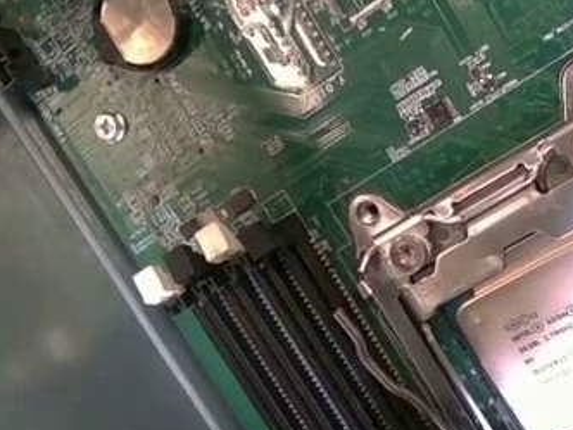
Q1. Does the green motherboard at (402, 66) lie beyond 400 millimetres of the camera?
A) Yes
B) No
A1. B) No

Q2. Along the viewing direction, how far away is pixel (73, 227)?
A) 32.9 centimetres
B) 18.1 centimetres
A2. B) 18.1 centimetres

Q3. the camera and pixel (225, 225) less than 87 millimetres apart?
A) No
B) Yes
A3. A) No

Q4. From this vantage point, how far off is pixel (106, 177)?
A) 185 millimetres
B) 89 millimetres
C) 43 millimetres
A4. A) 185 millimetres

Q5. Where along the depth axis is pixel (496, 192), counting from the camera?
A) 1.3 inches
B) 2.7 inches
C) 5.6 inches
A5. C) 5.6 inches

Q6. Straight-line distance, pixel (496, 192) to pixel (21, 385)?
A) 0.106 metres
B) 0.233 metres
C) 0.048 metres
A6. A) 0.106 metres

